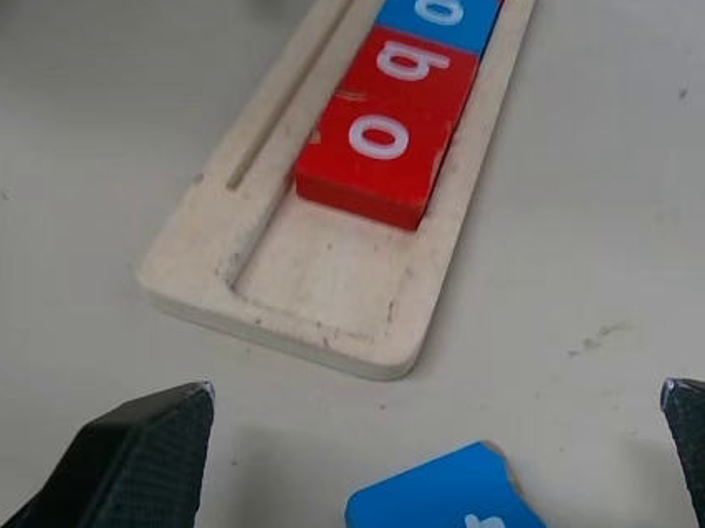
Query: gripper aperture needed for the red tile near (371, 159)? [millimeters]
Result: 32 mm
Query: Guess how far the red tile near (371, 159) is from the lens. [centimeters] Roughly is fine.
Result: 16 cm
